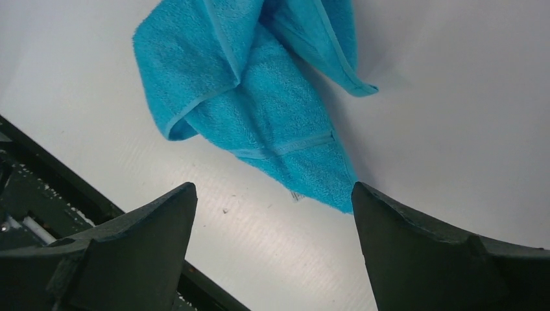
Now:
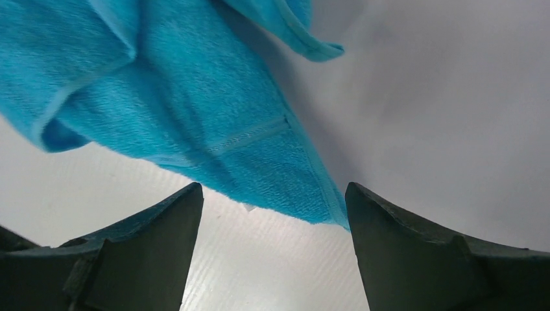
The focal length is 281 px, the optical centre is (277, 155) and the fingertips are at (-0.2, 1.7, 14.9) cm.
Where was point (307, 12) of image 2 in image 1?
[355, 64]
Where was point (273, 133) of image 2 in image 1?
[322, 143]
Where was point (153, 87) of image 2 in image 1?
[244, 104]
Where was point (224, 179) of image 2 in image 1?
[284, 172]
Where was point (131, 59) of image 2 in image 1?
[236, 85]
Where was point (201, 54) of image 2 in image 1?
[280, 85]
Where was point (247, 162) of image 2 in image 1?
[301, 161]
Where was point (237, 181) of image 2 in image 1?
[292, 174]
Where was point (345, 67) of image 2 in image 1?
[376, 102]
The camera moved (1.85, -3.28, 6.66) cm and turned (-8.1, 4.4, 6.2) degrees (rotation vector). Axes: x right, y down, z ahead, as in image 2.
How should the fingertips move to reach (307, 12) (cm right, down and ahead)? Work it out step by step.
Match in image 1: (355, 64)
Lens distortion: small, but the shift is too small to rely on once the turn is undone
Depth by eye ≈ 14.6 cm
Right of the camera = (x - centre x) * depth / focal length = (307 - 277) * 14.6 / 281 = 1.6 cm
Down from the camera = (y - centre y) * depth / focal length = (12 - 155) * 14.6 / 281 = -7.4 cm
Offset = (right, down, depth) - fingertips = (1.6, -7.4, 14.6) - (-0.2, 1.7, 14.9) = (1.8, -9.1, -0.3) cm
Between the fingers? no
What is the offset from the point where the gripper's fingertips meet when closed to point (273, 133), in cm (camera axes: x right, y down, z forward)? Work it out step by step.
Match in image 1: (322, 143)
Lens distortion: small
Corrected for the turn = (322, 143) rotated by (8.1, -4.4, -6.2) degrees = (297, 99)
Parallax in y = 99 - 133 = -34 px
Pixels from centre = 99 - 155 = -56 px
Depth = (focal length * move down - pixels from centre * move ahead) / parallax = (281 * (-3.28) - (-56) * 6.66) / (-34) = (-921.68 - (-372.96)) / (-34) = -548.72 / (-34) = 16.1 cm
Right of the camera = (x - centre x) * depth / focal length = (273 - 277) * 16.1 / 281 = -0.2 cm
Down from the camera = (y - centre y) * depth / focal length = (133 - 155) * 16.1 / 281 = -1.3 cm
Offset = (right, down, depth) - fingertips = (-0.2, -1.3, 16.1) - (-0.2, 1.7, 14.9) = (0.0, -3.0, 1.2) cm
Between the fingers? no
